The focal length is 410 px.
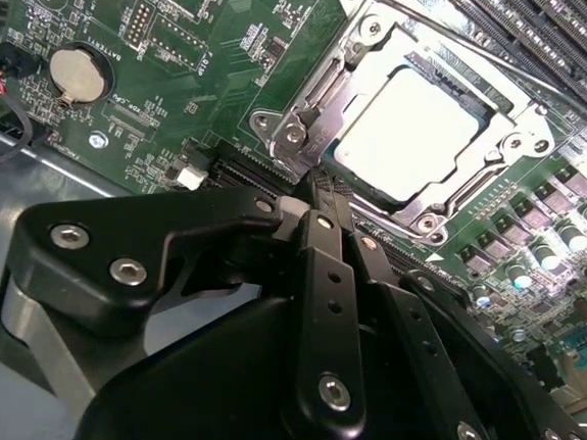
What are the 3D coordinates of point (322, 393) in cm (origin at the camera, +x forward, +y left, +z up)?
(6.2, -0.4, -2.7)

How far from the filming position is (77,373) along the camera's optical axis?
6.3 cm

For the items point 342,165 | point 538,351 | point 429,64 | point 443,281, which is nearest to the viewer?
point 429,64

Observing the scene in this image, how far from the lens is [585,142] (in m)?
0.154

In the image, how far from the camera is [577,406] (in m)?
0.205

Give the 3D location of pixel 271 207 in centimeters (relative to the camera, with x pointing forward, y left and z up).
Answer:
(11.3, 0.6, 0.3)

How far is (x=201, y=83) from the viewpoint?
0.498 ft

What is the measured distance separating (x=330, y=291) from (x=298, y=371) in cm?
2.5

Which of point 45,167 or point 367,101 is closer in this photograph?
point 367,101

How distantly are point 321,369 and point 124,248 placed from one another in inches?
1.62

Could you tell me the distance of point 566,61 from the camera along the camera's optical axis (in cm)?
13.7

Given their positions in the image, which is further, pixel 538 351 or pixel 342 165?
pixel 538 351

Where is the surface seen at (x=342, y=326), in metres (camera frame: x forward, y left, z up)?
(0.078, -0.009, -0.020)

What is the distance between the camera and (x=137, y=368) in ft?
0.200

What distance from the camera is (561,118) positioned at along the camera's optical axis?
0.490ft

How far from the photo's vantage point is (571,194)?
0.541ft

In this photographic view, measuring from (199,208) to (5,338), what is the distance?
0.149ft

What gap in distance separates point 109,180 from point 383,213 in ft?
0.399

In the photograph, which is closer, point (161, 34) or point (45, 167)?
point (161, 34)

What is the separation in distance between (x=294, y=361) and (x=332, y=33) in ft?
0.374

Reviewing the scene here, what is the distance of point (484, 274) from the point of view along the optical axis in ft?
0.640

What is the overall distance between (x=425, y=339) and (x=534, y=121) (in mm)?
109

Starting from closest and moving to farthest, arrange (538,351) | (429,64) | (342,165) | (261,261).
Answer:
(261,261)
(429,64)
(342,165)
(538,351)
